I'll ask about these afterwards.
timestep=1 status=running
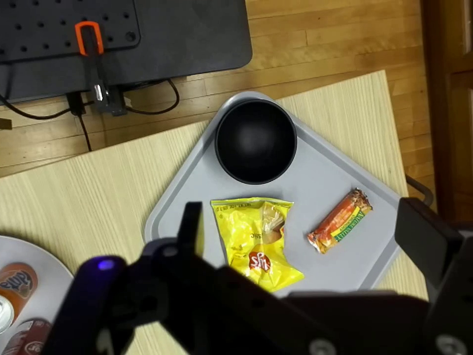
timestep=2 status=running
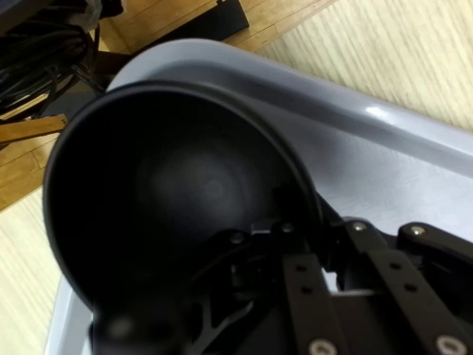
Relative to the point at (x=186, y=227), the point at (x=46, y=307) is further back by six centimetres.
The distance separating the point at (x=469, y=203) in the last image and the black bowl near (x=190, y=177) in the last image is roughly fifteen centimetres.
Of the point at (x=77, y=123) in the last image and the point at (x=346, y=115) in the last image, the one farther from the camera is the point at (x=346, y=115) in the last image.
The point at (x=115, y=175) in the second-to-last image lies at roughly fifty-four centimetres from the camera.
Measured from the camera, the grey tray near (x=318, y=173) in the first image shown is sixty-one centimetres away.
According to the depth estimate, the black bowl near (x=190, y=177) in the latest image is nineteen centimetres from the camera.
